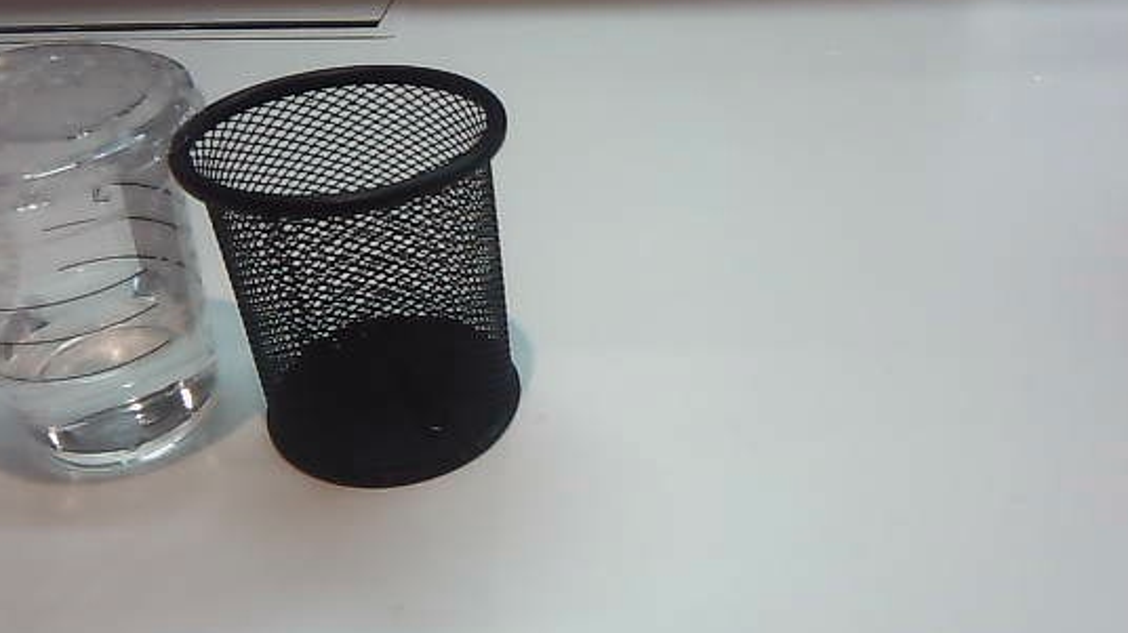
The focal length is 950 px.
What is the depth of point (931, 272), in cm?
37.2
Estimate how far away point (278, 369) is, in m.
0.275
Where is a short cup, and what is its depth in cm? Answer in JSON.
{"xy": [59, 249], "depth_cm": 24.5}
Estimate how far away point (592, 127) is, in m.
0.489
